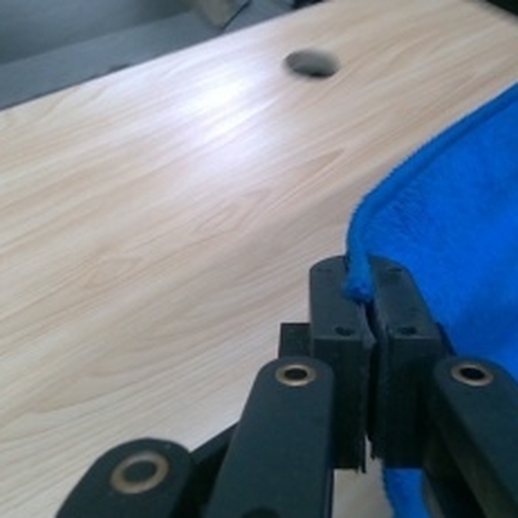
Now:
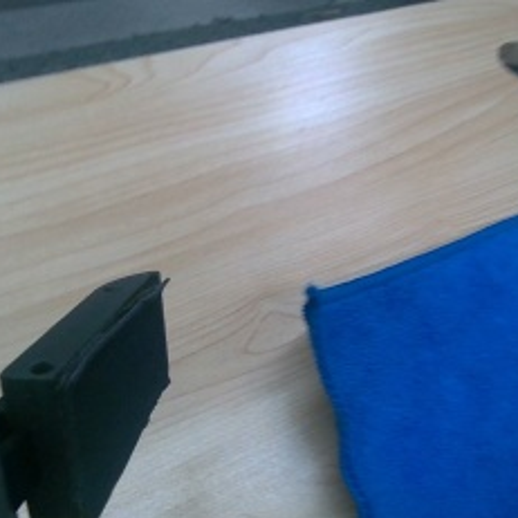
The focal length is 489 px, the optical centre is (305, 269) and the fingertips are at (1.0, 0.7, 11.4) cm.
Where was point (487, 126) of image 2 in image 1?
[270, 116]
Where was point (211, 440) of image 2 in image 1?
[66, 339]
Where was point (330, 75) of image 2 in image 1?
[152, 99]
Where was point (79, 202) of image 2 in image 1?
out of view
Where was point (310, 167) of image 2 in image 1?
[135, 164]
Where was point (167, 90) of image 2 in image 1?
[25, 130]
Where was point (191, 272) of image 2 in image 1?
[50, 245]
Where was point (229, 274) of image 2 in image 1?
[78, 241]
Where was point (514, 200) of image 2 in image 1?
[286, 162]
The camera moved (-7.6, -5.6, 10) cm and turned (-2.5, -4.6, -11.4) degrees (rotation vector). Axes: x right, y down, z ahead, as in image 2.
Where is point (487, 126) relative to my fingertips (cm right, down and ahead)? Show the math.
Same point in image 1: (270, 116)
Lens distortion: small
Without the rotation = (270, 116) rotated by (2.5, 4.6, 11.4) degrees = (342, 92)
Parallax in x = 342 - 487 = -145 px
Pixels from centre = 342 - 305 = 37 px
Depth = (focal length · move right - pixels from centre · move ahead) / parallax = (489 · (-7.6) - 37 · 10) / (-145) = (-3716.4 - 370) / (-145) = -4086.4 / (-145) = 28.2 cm
Right of the camera = (x - centre x) · depth / focal length = (487 - 305) · 28.2 / 489 = 10.5 cm
Down from the camera = (y - centre y) · depth / focal length = (126 - 269) · 28.2 / 489 = -8.2 cm
From the fingertips = (right, down, depth) - fingertips = (10.5, -8.2, 28.2) - (1.0, 0.7, 11.4) = (9.5, -8.9, 16.8) cm
Is that point where the fingertips would close? no
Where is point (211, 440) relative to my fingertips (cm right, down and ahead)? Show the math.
Same point in image 1: (66, 339)
Lens distortion: small
Without the rotation = (66, 339) rotated by (2.5, 4.6, 11.4) degrees = (107, 273)
Parallax in y = 273 - 440 = -167 px
Pixels from centre = 273 - 269 = 4 px
Depth = (focal length · move down - pixels from centre · move ahead) / parallax = (489 · (-5.6) - 4 · 10) / (-167) = (-2738.4 - 40) / (-167) = -2778.4 / (-167) = 16.6 cm
Right of the camera = (x - centre x) · depth / focal length = (211 - 305) · 16.6 / 489 = -3.2 cm
Down from the camera = (y - centre y) · depth / focal length = (440 - 269) · 16.6 / 489 = 5.8 cm
From the fingertips = (right, down, depth) - fingertips = (-3.2, 5.8, 16.6) - (1.0, 0.7, 11.4) = (-4.2, 5.1, 5.2) cm
Is that point where the fingertips would close? no
